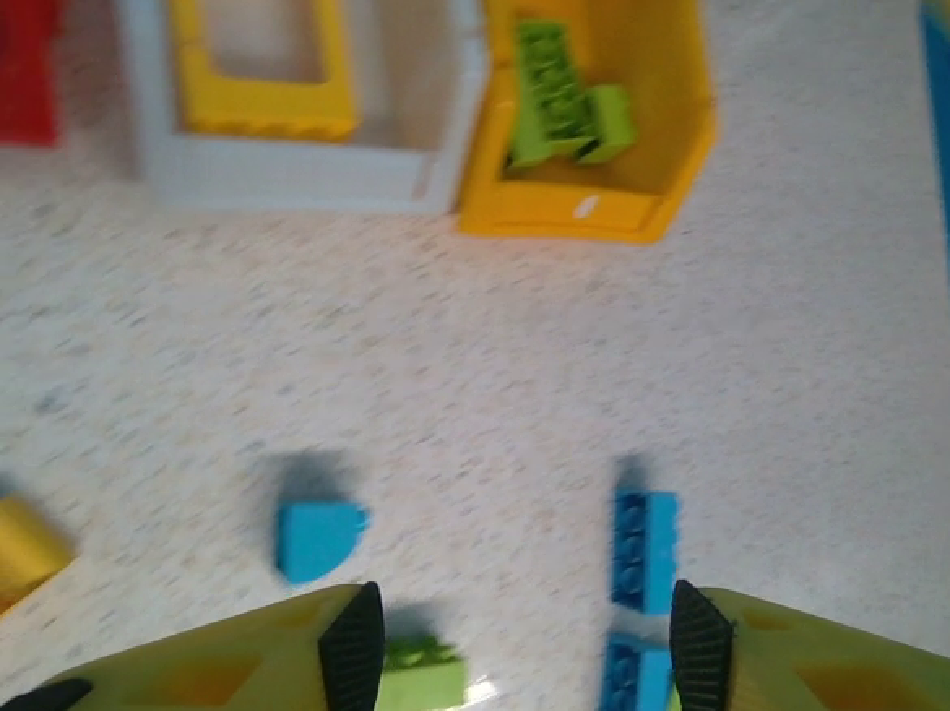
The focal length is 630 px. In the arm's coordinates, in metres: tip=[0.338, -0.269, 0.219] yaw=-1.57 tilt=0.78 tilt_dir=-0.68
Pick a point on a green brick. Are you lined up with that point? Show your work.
Green brick: at (424, 671)
Where the gripper would land if lowered vertically: (292, 515)
Gap right in the picture ≈ 0.056 m
Gap up in the picture ≈ -0.067 m
Picture right, in the arm's axes = (cos(yaw), sin(yaw)) = (cos(-1.57), sin(-1.57)) = (0.001, -1.000)
Picture up, in the arm's axes = (-sin(yaw), cos(yaw)) = (1.000, 0.001)
Move = gap right × picture right + gap up × picture up = 0.056 × (0.001, -1.000) + (-0.067) × (1.000, 0.001) = (-0.067, -0.056) m
Goal = tip + move = (0.338, -0.269) + (-0.067, -0.056) = (0.271, -0.325) m
Length of the move = √((-0.067)² + (-0.056)²) = 0.087 m
Lined up (within 0.02 m)? 0.087 ≥ 0.02, so no
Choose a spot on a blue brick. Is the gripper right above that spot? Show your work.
Blue brick: at (643, 515)
Where the gripper would land if lowered vertically: (292, 515)
Gap right in the picture ≈ 0.181 m
Gap up in the picture ≈ -0.009 m
Picture right, in the arm's axes = (cos(yaw), sin(yaw)) = (cos(-1.57), sin(-1.57)) = (0.001, -1.000)
Picture up, in the arm's axes = (-sin(yaw), cos(yaw)) = (1.000, 0.001)
Move = gap right × picture right + gap up × picture up = 0.181 × (0.001, -1.000) + (-0.009) × (1.000, 0.001) = (-0.009, -0.181) m
Goal = tip + move = (0.338, -0.269) + (-0.009, -0.181) = (0.329, -0.450) m
Length of the move = √((-0.009)² + (-0.181)²) = 0.181 m
Lined up (within 0.02 m)? 0.181 ≥ 0.02, so no
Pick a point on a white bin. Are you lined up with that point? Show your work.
White bin: at (419, 49)
Where the gripper would land if lowered vertically: (292, 515)
Gap right in the picture ≈ 0.042 m
Gap up in the picture ≈ 0.197 m
Picture right, in the arm's axes = (cos(yaw), sin(yaw)) = (cos(-1.57), sin(-1.57)) = (0.001, -1.000)
Picture up, in the arm's axes = (-sin(yaw), cos(yaw)) = (1.000, 0.001)
Move = gap right × picture right + gap up × picture up = 0.042 × (0.001, -1.000) + 0.197 × (1.000, 0.001) = (0.197, -0.042) m
Goal = tip + move = (0.338, -0.269) + (0.197, -0.042) = (0.535, -0.311) m
Length of the move = √(0.197² + (-0.042)²) = 0.201 m
Lined up (within 0.02 m)? 0.201 ≥ 0.02, so no
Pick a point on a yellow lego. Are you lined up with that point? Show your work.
Yellow lego: at (221, 103)
Where the gripper would land if lowered vertically: (292, 515)
Gap right in the picture ≈ -0.033 m
Gap up in the picture ≈ 0.156 m
Picture right, in the arm's axes = (cos(yaw), sin(yaw)) = (cos(-1.57), sin(-1.57)) = (0.001, -1.000)
Picture up, in the arm's axes = (-sin(yaw), cos(yaw)) = (1.000, 0.001)
Move = gap right × picture right + gap up × picture up = -0.033 × (0.001, -1.000) + 0.156 × (1.000, 0.001) = (0.156, 0.033) m
Goal = tip + move = (0.338, -0.269) + (0.156, 0.033) = (0.494, -0.236) m
Length of the move = √(0.156² + 0.033²) = 0.159 m
Lined up (within 0.02 m)? 0.159 ≥ 0.02, so no
